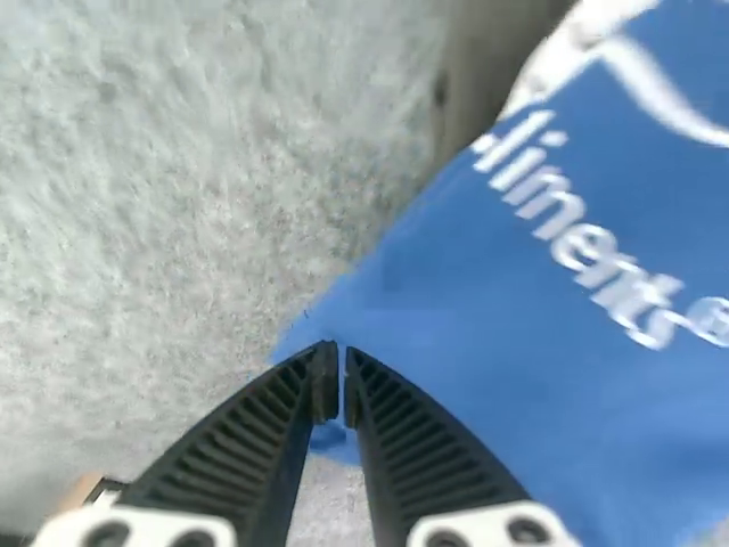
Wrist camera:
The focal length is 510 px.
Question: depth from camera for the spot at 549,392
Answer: 15.3 cm

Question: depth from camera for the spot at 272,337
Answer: 23.0 cm

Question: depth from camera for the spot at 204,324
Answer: 22.7 cm

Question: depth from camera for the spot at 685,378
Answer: 14.8 cm

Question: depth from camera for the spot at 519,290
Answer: 14.0 cm

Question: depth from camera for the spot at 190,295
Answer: 22.1 cm

